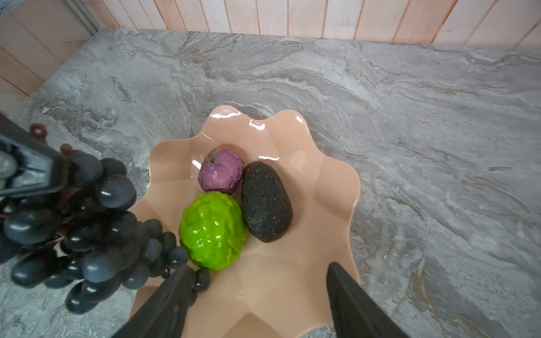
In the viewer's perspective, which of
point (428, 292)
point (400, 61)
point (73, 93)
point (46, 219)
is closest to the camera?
point (46, 219)

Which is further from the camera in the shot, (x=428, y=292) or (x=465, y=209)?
(x=465, y=209)

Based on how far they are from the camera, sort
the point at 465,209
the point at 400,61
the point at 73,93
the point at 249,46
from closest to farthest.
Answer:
the point at 465,209
the point at 400,61
the point at 249,46
the point at 73,93

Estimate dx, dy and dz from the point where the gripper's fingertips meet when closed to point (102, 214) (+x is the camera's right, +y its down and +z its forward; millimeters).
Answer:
(-97, -21, 26)

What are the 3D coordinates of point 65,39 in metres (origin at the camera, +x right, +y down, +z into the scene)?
(-0.577, -0.357, 0.569)

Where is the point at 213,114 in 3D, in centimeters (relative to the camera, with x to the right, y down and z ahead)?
(-5.8, -6.3, 25.1)

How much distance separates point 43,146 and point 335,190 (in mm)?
212

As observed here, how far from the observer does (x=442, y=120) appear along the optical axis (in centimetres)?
26.4

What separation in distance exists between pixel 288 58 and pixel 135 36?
1.460ft

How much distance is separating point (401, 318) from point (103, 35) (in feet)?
2.848

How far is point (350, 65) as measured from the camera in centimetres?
33.8

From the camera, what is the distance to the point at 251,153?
10.38 inches

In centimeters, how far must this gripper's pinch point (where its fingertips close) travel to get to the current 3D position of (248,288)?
12.3

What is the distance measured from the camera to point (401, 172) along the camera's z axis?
0.796 feet

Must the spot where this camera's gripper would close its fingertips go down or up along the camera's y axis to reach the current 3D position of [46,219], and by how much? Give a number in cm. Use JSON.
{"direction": "up", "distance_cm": 2.5}

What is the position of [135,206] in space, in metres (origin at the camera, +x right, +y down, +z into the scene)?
(-0.140, 0.044, 0.218)

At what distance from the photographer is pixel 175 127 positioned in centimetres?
34.5

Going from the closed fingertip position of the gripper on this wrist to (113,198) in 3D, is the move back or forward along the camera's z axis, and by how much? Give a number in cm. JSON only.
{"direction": "forward", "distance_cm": 2.1}

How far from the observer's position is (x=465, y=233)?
0.668ft

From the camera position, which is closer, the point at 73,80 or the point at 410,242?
the point at 410,242

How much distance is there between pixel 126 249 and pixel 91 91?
48.5cm

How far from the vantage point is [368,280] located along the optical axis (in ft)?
0.656

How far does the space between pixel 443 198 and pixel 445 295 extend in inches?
3.83

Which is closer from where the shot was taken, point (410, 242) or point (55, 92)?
point (410, 242)

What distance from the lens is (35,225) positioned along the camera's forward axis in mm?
91

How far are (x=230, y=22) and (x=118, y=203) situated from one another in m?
0.488

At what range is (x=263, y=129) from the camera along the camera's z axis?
0.820 ft
